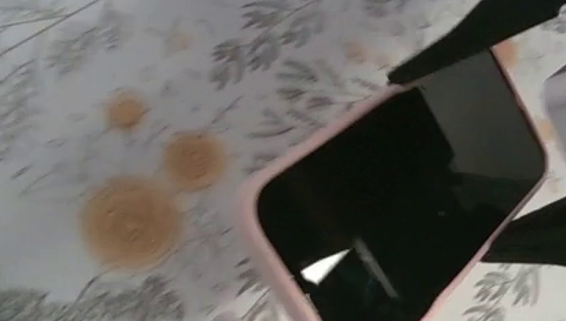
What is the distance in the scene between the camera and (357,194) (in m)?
0.205

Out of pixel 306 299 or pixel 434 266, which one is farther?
pixel 434 266

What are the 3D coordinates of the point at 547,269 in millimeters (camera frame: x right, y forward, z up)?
(156, 332, -64)

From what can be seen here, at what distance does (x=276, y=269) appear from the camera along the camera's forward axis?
18.1 cm

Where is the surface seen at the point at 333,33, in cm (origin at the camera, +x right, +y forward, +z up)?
(3.0, 34.8, 7.3)

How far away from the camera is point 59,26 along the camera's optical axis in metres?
0.297

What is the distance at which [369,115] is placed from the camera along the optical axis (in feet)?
0.714

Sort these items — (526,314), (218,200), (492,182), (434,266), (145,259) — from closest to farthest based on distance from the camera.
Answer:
(434,266)
(492,182)
(145,259)
(218,200)
(526,314)

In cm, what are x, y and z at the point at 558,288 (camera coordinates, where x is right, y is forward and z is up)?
(16.2, 32.9, -7.5)

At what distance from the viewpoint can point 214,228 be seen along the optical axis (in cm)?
28.1

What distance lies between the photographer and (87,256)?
0.259 m

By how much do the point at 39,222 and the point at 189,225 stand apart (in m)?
0.060

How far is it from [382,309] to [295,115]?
0.147m

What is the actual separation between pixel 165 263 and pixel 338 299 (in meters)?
0.105

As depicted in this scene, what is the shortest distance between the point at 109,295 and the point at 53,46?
0.118m

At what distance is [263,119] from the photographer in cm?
31.2

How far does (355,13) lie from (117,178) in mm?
172

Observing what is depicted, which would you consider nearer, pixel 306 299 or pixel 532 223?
pixel 306 299

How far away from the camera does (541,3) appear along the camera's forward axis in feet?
0.555

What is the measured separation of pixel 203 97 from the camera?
30.6cm

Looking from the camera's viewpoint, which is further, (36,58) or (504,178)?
(36,58)

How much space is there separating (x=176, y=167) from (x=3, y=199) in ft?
0.233

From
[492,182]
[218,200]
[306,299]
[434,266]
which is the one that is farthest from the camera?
[218,200]
